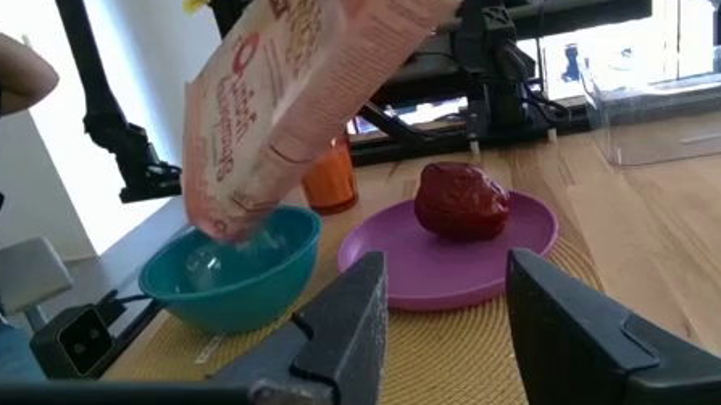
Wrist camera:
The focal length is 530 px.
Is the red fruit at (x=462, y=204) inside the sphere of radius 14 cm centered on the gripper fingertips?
no
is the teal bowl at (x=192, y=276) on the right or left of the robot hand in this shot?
left
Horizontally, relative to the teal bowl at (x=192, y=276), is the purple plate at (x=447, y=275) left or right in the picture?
right
